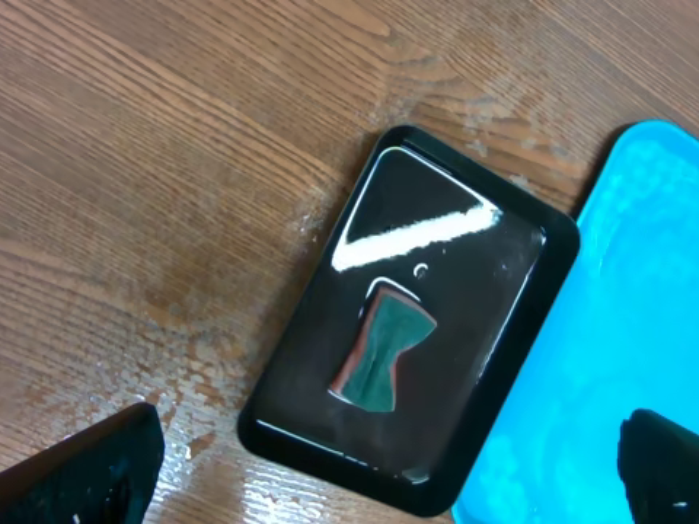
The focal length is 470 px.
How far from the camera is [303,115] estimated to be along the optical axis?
377 mm

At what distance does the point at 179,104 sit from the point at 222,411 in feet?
0.78

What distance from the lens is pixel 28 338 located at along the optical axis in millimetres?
364

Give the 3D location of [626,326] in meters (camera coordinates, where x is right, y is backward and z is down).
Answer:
(0.261, -0.421, 0.061)

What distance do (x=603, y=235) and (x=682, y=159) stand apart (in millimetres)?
109

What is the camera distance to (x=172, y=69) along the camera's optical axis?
1.191ft

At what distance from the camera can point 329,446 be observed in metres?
0.40

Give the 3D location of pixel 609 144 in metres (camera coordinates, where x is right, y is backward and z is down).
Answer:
(0.236, -0.410, -0.107)

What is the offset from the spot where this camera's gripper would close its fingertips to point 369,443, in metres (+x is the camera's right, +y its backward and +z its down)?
(0.009, -0.305, 0.120)

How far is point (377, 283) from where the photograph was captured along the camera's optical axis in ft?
1.28

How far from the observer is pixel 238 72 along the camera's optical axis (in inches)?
14.53

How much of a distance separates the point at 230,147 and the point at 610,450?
0.44m

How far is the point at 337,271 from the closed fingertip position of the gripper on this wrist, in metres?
0.29

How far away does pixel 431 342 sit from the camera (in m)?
0.40

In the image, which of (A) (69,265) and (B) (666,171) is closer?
(A) (69,265)

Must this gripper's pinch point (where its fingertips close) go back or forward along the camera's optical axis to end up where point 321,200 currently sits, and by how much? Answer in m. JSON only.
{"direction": "forward", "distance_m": 0.288}

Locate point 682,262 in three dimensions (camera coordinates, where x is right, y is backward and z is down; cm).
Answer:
(31.9, -42.4, 0.1)

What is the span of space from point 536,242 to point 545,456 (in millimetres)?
199

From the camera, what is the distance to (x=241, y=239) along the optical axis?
14.87 inches

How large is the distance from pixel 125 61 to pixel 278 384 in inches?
10.58

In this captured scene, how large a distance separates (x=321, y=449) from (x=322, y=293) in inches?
5.15

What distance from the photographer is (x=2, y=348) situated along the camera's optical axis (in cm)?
36.3

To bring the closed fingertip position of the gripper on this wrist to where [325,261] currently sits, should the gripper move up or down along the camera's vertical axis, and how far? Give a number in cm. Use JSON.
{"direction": "up", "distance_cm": 3.5}

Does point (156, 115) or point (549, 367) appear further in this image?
point (549, 367)
